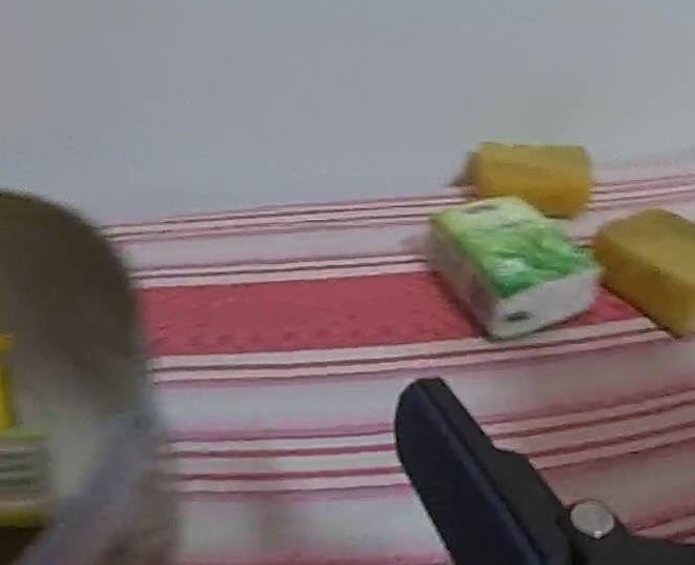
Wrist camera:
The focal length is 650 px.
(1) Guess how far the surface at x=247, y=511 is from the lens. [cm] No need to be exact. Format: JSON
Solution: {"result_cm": 20}
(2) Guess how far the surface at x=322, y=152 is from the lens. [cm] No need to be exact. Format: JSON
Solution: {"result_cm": 36}
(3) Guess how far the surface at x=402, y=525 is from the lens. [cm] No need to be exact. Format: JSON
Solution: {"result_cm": 19}
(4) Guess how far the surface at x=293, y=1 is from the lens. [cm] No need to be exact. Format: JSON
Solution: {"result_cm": 32}
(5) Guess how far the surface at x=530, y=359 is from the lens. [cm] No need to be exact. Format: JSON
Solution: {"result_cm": 26}
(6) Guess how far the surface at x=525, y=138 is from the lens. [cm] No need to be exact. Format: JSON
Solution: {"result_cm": 38}
